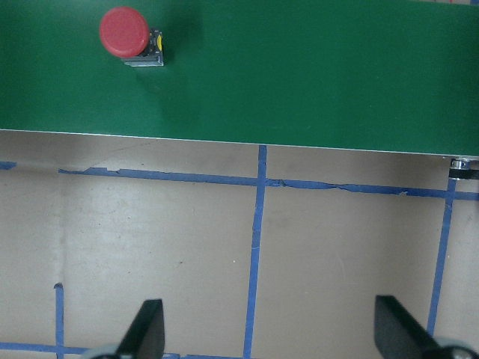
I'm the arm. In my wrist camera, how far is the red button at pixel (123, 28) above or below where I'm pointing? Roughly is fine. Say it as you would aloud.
Up seventeen centimetres
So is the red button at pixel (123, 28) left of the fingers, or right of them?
Left
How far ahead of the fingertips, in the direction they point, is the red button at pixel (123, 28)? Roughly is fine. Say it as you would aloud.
Fifteen centimetres
